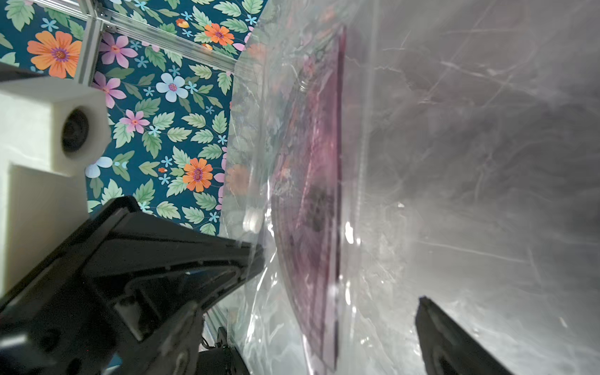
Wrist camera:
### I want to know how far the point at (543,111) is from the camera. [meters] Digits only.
0.118

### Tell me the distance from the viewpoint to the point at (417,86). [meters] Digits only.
0.182

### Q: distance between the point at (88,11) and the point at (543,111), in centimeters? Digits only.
96.1

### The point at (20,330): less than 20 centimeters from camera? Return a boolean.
True

